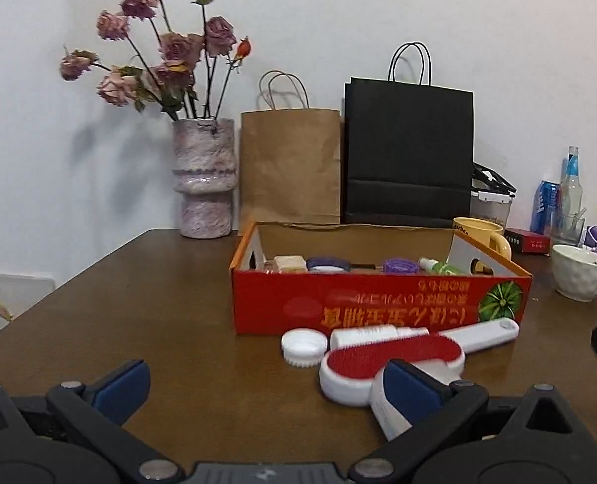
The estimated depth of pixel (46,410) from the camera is 3 inches.
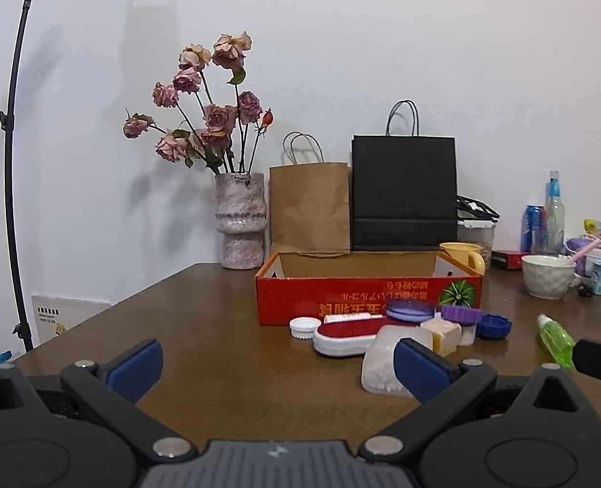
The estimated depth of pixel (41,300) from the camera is 44 inches.
